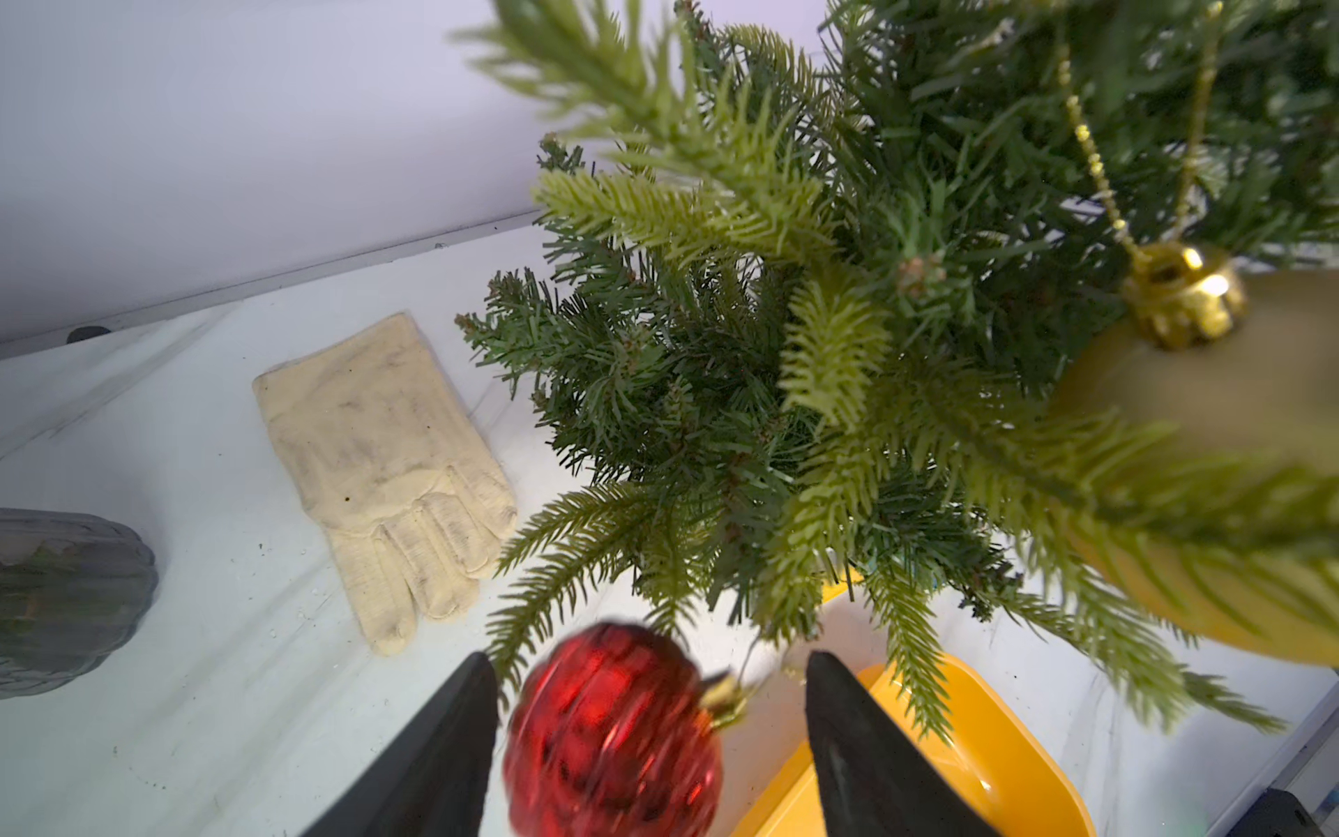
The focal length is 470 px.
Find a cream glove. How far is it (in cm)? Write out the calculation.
Position in the image: (379, 446)
Opposite edges: (333, 347), (461, 611)
Apparent size = √((461 − 333)² + (611 − 347)²) = 293 px
True size ≈ 24.6 cm
Distance = focal length × true size ÷ apparent size = 470 × 24.6 ÷ 293 = 39.5 cm
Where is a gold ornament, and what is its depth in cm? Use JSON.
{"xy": [1141, 376], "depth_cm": 7.3}
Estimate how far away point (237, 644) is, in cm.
32.8
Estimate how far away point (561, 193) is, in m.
0.096
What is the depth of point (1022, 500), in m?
0.080
